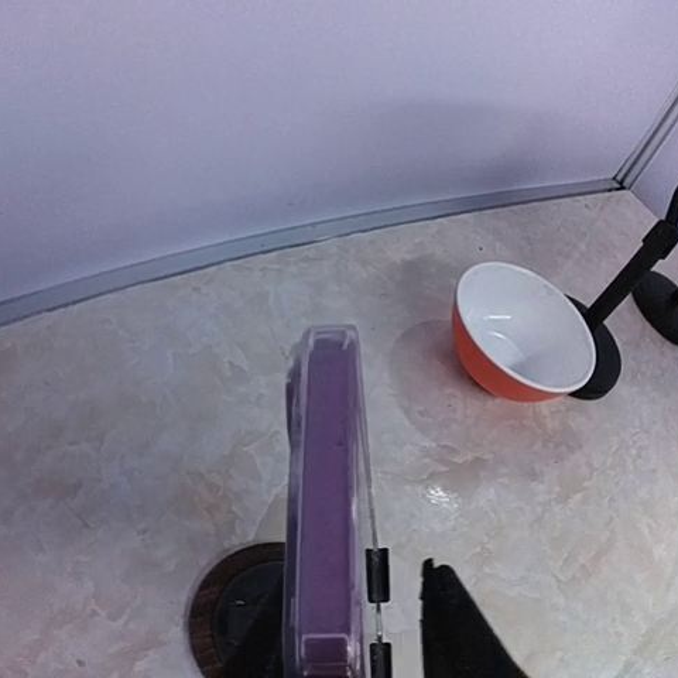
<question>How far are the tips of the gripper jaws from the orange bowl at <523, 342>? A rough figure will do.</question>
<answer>322mm</answer>
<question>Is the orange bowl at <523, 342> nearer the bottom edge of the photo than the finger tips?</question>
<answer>no</answer>
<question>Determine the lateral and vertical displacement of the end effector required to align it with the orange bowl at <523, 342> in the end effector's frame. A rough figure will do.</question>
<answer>right 131mm and down 85mm</answer>
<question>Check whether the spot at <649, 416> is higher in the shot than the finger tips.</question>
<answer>yes</answer>
